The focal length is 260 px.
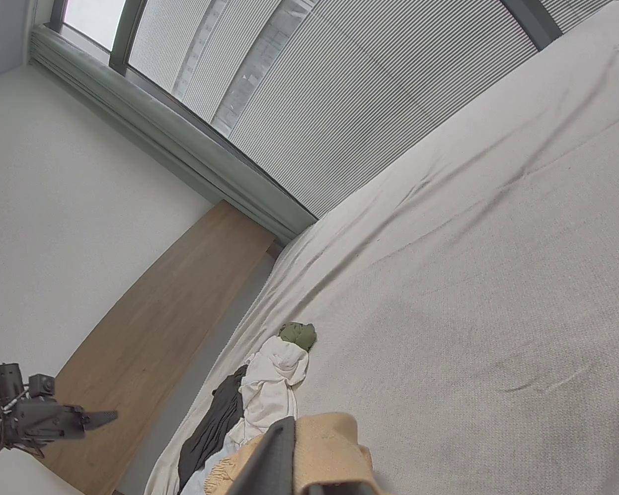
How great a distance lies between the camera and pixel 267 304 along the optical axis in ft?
3.25

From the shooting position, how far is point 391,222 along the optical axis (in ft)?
1.98

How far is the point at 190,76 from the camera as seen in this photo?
4.036 ft

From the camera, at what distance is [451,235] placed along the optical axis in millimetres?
388

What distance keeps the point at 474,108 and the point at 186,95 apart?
1428 millimetres

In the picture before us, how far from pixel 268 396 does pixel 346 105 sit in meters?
1.19

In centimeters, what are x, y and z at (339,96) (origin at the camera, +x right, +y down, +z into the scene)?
(13.8, -69.4, 111.0)

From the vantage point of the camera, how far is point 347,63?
101.1cm

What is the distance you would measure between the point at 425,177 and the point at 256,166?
1.06 meters

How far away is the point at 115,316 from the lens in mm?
829

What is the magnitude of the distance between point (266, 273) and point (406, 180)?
97.3 cm

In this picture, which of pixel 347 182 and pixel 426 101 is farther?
pixel 347 182

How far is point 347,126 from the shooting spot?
1.18 meters

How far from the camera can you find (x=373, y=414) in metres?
0.26

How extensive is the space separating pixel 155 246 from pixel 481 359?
1.32 metres

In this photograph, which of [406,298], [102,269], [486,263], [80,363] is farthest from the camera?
[102,269]

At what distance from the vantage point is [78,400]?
0.59m

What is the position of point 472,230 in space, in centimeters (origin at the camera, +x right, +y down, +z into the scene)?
(24.5, -3.2, 35.3)

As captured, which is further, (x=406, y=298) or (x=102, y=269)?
(x=102, y=269)

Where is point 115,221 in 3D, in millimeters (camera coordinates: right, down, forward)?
(-942, -156, 1067)

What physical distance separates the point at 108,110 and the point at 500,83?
191.0 centimetres

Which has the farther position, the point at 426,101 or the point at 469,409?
the point at 426,101

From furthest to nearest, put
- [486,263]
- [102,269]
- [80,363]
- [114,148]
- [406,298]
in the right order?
[114,148] → [102,269] → [80,363] → [406,298] → [486,263]
